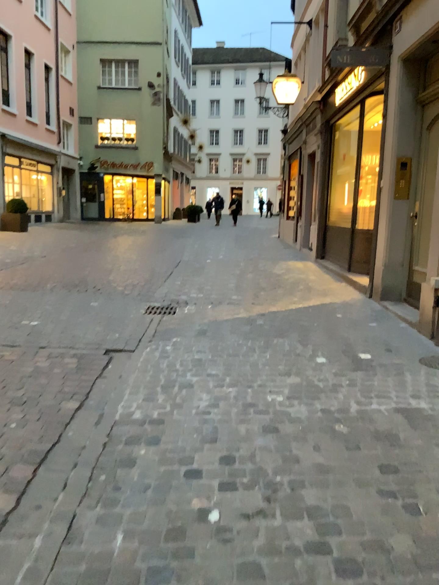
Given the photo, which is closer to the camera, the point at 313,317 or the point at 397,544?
the point at 397,544

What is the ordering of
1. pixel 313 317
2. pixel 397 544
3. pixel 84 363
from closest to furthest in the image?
pixel 397 544 → pixel 84 363 → pixel 313 317

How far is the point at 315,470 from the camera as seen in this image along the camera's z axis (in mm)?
2244

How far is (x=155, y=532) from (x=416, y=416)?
1.69 metres

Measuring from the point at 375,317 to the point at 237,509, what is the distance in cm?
323

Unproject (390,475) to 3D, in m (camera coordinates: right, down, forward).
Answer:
(0.78, 0.86, 2.21)

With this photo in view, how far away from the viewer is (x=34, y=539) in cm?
178

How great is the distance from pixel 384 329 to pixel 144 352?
7.22ft

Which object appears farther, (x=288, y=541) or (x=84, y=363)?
(x=84, y=363)

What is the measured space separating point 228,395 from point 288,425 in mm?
513

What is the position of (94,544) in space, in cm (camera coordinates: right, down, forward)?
(-45, 93, 177)

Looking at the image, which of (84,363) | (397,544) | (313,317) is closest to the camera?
(397,544)

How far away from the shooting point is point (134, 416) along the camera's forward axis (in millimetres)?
2775

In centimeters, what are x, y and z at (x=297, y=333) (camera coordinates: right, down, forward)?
(71, 43, 438)

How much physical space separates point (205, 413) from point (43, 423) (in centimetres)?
90

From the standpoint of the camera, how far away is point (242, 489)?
6.91 ft

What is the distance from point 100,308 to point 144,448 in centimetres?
253

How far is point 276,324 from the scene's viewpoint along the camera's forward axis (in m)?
4.59

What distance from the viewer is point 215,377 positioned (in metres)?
3.39

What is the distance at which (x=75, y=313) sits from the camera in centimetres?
461

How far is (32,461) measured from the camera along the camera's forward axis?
2.29m

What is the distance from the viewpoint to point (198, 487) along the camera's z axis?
2.12 meters

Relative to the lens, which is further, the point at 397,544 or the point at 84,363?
the point at 84,363
